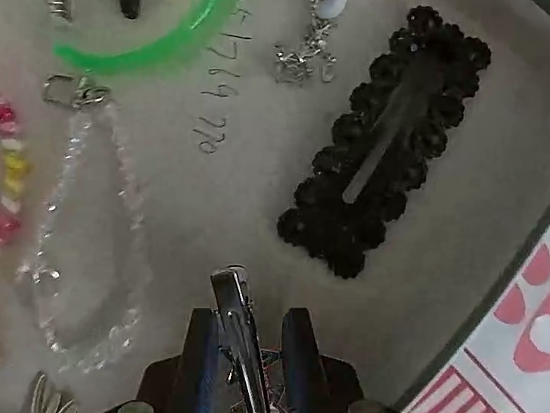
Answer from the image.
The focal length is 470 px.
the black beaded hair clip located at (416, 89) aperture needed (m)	0.028
